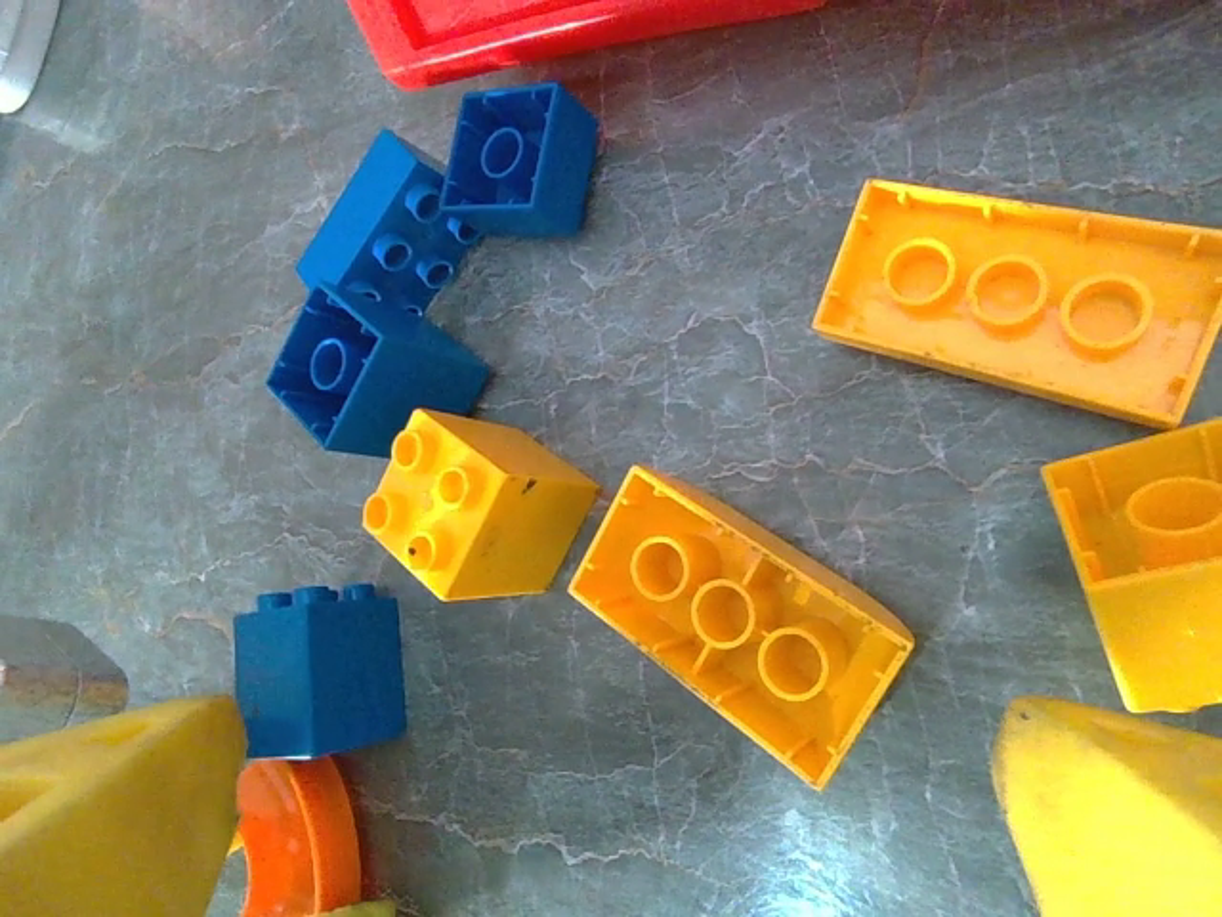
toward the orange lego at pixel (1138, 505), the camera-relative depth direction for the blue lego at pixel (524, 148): closer
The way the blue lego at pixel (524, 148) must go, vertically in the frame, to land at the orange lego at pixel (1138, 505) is down.
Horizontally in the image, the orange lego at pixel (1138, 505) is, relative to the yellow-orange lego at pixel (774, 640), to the right.
